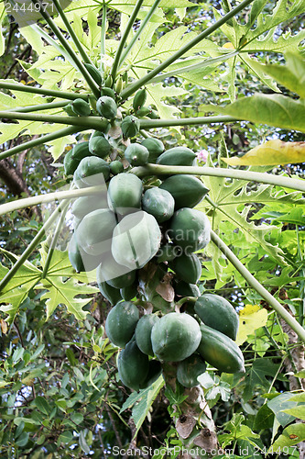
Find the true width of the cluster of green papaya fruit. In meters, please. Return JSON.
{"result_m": 0.39}
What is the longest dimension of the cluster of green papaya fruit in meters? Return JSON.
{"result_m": 0.86}
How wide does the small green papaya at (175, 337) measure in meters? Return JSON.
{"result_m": 0.13}
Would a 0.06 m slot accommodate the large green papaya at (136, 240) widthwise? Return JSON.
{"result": false}
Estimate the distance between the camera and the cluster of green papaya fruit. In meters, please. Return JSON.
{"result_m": 1.72}
